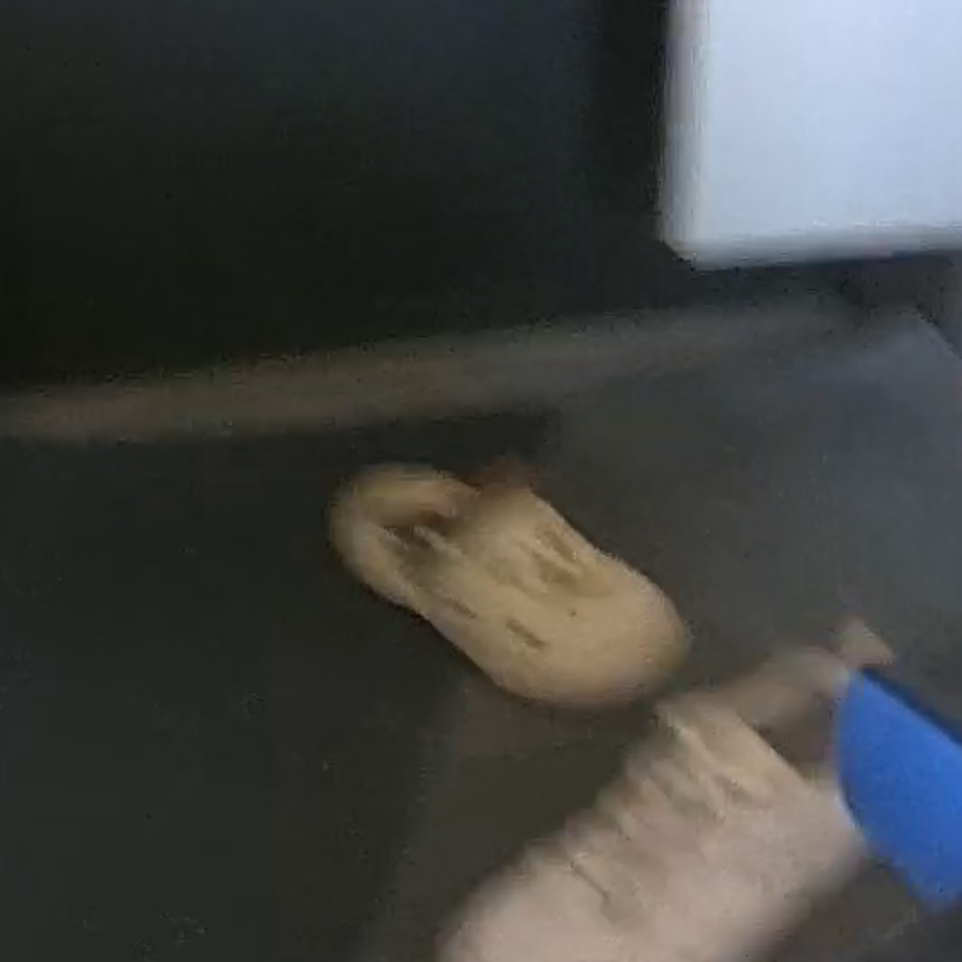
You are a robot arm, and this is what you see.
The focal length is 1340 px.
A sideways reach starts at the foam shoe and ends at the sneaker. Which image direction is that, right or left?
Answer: Right.
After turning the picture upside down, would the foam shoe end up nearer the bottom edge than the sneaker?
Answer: Yes.
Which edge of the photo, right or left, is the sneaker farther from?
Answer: Left.
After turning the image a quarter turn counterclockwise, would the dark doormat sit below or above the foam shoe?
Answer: Below.
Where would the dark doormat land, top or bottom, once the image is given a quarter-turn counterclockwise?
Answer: Bottom.
